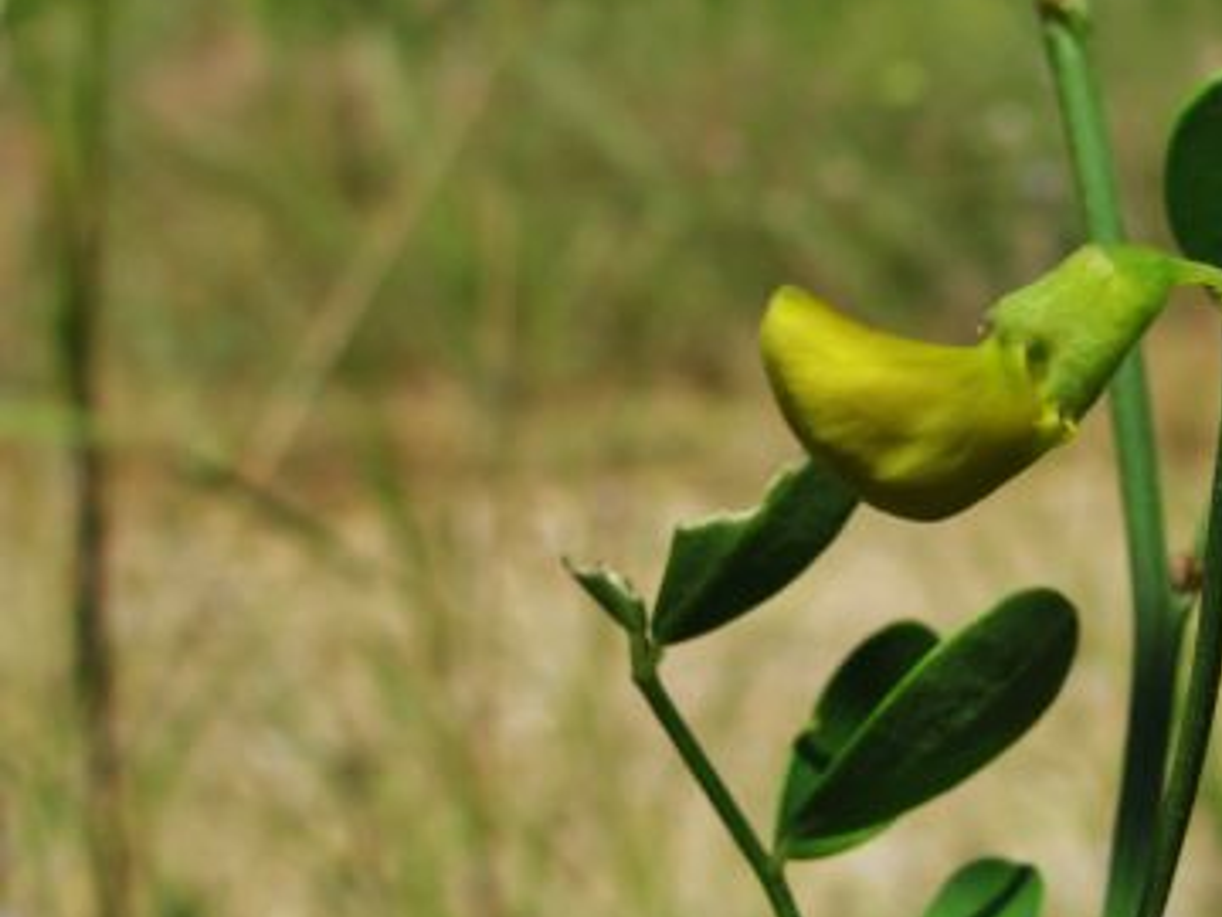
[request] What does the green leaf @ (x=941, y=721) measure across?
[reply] 0.9 centimetres
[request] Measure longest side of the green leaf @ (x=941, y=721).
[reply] 2.8 centimetres
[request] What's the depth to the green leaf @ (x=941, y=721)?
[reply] 29.1 centimetres
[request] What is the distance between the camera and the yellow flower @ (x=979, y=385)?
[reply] 24.6 centimetres
